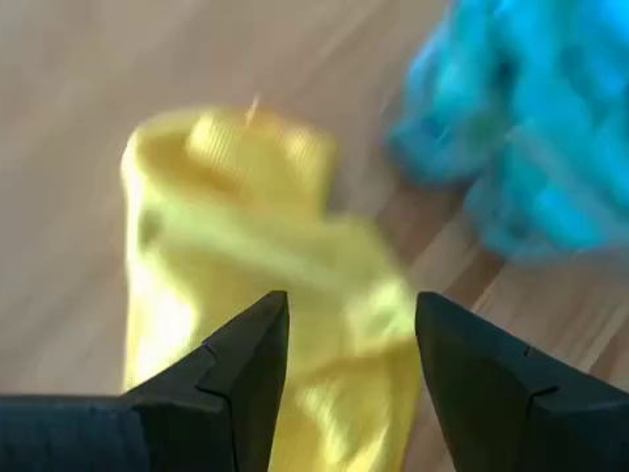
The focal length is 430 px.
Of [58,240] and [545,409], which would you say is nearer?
[545,409]

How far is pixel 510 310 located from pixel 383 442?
110 millimetres

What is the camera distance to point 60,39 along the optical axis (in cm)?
20.3

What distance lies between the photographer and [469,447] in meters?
0.076

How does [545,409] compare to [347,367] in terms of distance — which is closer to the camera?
[545,409]

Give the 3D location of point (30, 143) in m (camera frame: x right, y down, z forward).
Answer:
(-0.132, -0.043, 0.197)

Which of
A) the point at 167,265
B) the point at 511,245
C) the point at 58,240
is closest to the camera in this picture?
the point at 167,265

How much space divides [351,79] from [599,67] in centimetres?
11.7

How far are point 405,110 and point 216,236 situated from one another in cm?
13.3

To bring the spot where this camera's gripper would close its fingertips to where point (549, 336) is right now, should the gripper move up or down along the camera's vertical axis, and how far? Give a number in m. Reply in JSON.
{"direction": "down", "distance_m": 0.041}

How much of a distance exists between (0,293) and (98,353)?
0.051 m

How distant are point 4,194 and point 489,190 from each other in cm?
24.6

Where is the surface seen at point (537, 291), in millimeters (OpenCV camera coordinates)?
(136, 34, 255)

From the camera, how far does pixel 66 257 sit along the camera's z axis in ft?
0.649

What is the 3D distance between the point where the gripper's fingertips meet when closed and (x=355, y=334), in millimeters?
100

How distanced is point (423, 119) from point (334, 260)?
0.094m

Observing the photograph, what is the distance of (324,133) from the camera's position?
23.0 centimetres

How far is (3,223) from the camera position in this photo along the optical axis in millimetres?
193

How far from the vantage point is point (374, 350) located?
207 mm

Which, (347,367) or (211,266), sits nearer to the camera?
(211,266)

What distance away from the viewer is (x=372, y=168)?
23.5 cm

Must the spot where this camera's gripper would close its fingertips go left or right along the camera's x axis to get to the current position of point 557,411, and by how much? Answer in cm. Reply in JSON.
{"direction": "right", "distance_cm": 2.0}

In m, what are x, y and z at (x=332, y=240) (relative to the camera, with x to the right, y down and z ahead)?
(0.008, 0.002, 0.193)

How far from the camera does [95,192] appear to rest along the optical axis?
20.2 cm

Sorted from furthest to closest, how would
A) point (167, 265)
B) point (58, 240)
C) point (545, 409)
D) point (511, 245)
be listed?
point (511, 245) > point (58, 240) > point (167, 265) > point (545, 409)

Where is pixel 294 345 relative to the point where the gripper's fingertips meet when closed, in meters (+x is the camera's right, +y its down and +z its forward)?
(-0.020, 0.030, 0.083)

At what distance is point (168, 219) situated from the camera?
0.176 m
